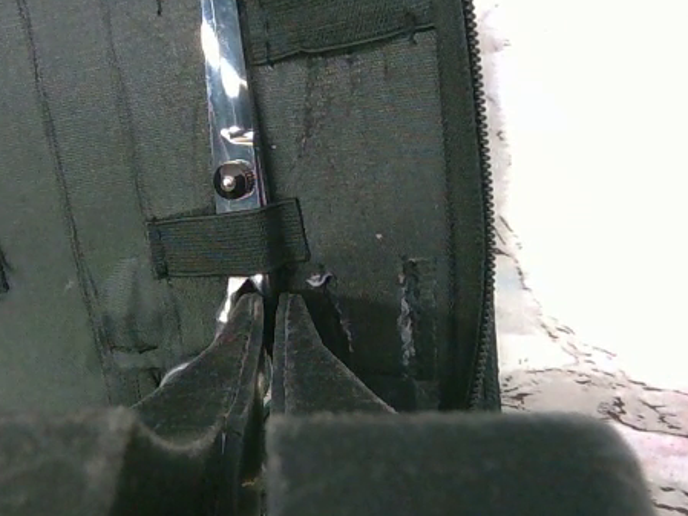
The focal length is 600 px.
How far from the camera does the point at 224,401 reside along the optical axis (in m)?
0.082

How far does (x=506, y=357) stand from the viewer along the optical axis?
0.144 metres

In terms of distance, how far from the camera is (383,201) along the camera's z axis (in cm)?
13.8

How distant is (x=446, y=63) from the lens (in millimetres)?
125

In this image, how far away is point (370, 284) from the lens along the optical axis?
0.472 feet

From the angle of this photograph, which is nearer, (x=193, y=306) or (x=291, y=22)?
(x=291, y=22)

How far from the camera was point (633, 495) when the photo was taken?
3.3 centimetres

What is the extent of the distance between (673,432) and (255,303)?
0.097 metres

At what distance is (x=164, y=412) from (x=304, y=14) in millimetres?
91

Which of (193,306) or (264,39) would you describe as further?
(193,306)

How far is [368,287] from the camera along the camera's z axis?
0.473 feet

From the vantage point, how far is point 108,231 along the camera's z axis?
15.8 cm

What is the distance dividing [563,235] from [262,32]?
80mm

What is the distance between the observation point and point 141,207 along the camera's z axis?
154mm

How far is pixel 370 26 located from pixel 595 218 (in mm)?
63

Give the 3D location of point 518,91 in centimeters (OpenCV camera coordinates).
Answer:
(3.7, -3.5, 12.8)

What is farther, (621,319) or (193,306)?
(193,306)

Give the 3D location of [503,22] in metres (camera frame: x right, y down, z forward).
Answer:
(0.033, -0.049, 0.125)

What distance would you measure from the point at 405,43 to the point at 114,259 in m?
0.094

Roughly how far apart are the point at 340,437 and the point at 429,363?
115mm

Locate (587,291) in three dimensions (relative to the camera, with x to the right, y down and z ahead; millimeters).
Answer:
(53, 7, 135)
